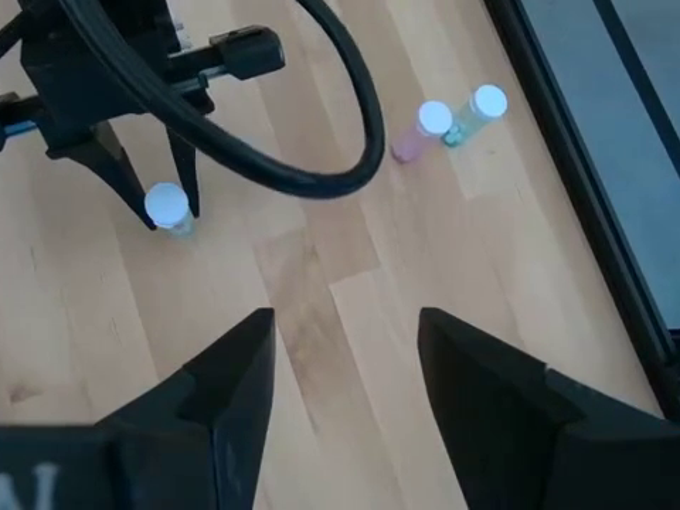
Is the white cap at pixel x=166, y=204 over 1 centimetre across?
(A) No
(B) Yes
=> (B)
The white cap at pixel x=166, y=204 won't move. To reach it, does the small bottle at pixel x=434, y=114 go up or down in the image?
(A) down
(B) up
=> (A)
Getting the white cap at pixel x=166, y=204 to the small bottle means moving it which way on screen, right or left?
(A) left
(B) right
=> (B)
